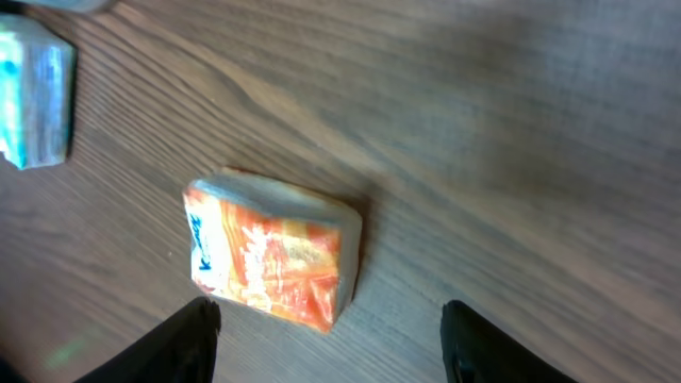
Moving straight along its axis, the tool tip reaches the level of the orange tissue pack after 4.0 cm.
Aligning the TCP with the green packet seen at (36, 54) requires a shift to the left.
The range from the camera to the green packet is 17.3 cm.
In the gripper's own frame, the green packet's up/down displacement from the approach line is 6.1 cm up.
To aim the arm at the orange tissue pack, jog it 2.4 cm to the left and 0.1 cm up.
